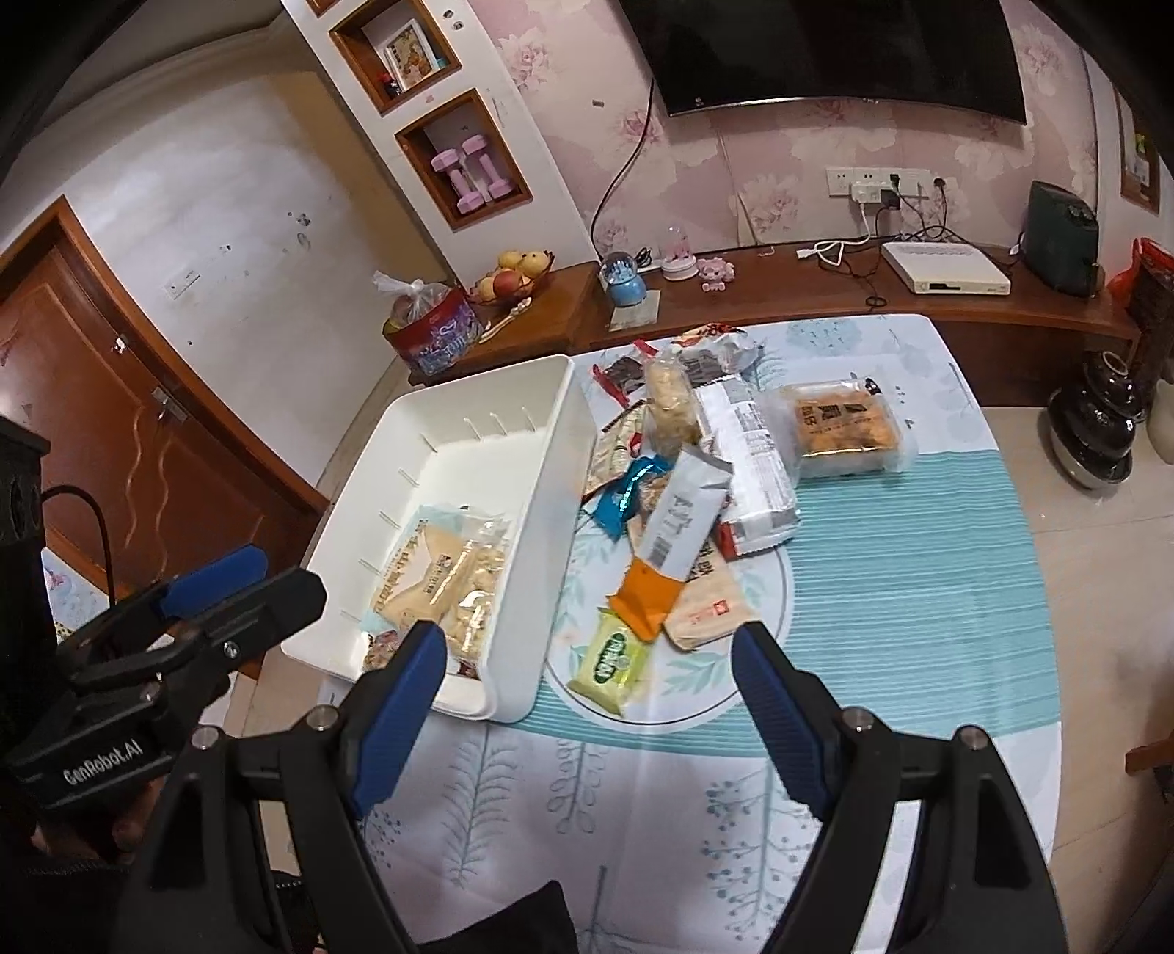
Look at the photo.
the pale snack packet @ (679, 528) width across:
39 millimeters.
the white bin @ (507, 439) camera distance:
497 millimeters.
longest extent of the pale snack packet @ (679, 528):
128 millimeters.
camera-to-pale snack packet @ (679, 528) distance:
280 millimeters.
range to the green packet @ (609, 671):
289 millimeters.
